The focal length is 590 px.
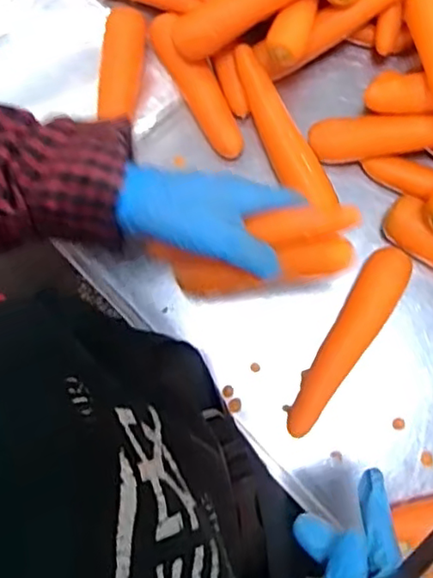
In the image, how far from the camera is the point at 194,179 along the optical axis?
1.367ft

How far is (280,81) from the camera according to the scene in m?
0.59

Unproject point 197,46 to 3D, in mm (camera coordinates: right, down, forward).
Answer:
(-19, -228, 529)

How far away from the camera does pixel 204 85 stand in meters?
0.56

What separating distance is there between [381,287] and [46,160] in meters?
0.31

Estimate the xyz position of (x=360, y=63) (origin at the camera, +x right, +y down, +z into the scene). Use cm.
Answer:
(15.4, -24.2, 59.1)

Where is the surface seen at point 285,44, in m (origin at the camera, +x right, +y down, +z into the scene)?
(0.062, -0.223, 0.503)

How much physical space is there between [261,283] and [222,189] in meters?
0.17

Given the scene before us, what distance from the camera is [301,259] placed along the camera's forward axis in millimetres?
443

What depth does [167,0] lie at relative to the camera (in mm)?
574

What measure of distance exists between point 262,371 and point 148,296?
0.12m

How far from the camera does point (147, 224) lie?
0.41 m

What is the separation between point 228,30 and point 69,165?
0.749ft

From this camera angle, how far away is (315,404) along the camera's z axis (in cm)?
54.4

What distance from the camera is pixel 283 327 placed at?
559 mm

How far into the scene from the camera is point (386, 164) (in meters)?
0.55
